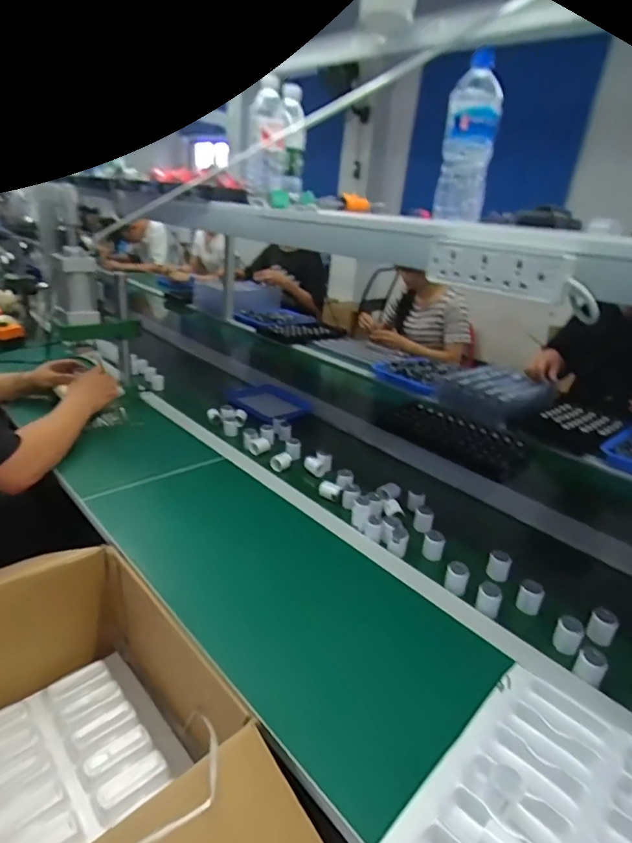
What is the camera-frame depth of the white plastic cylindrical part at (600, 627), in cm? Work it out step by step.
Opposite edges: (609, 610), (595, 644)
True span across the view ≈ 5.2 cm
Apparent span = sqrt((609 - 595)^2 + (644 - 610)^2) = 37 px
Focal length ≈ 500 px
Depth = focal length * true span / apparent span = 500 * 5.2 / 37 = 70.3 cm
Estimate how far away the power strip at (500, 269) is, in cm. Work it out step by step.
Opposite edges: (429, 258), (568, 282)
True span across the view ≈ 15.5 cm
Apparent span = sqrt((568 - 429)^2 + (282 - 258)^2) = 141 px
Depth = focal length * true span / apparent span = 500 * 15.5 / 141 = 55.0 cm
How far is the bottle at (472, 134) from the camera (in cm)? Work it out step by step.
Opposite edges: (484, 47), (457, 220)
True span across the view ≈ 25.4 cm
Apparent span = sqrt((484 - 457)^2 + (220 - 47)^2) = 175 px
Depth = focal length * true span / apparent span = 500 * 25.4 / 175 = 72.6 cm
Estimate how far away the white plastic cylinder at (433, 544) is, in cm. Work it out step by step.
Opposite edges: (433, 529), (433, 562)
True span across the view ≈ 5.5 cm
Apparent span = 562 - 529 = 33 px
Depth = focal length * true span / apparent span = 500 * 5.5 / 33 = 83.3 cm
